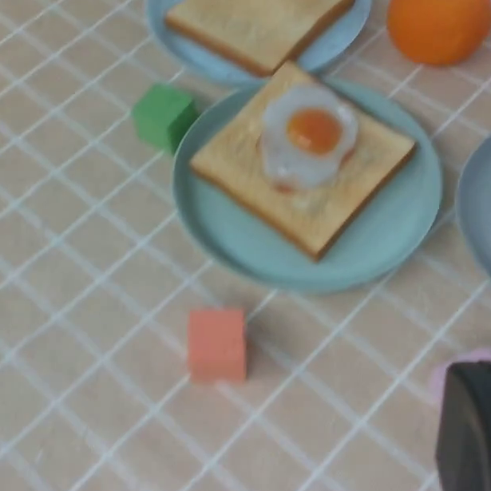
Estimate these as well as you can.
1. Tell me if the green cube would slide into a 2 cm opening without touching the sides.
no
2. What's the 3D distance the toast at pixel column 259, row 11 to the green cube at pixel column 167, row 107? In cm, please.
Somewhere around 13.3 cm.
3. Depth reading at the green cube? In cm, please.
About 53.4 cm.
